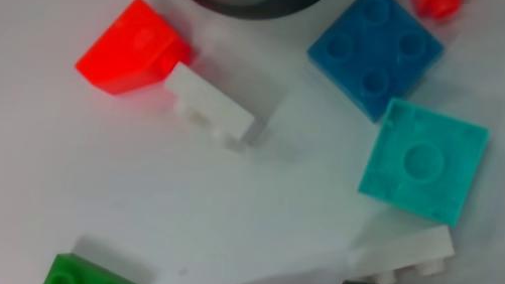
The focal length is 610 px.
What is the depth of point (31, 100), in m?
0.220
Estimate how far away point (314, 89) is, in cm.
20.6
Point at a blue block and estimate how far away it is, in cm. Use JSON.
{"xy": [375, 52], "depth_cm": 19.4}
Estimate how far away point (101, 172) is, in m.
0.215
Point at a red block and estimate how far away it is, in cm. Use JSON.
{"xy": [139, 49], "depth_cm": 20.1}
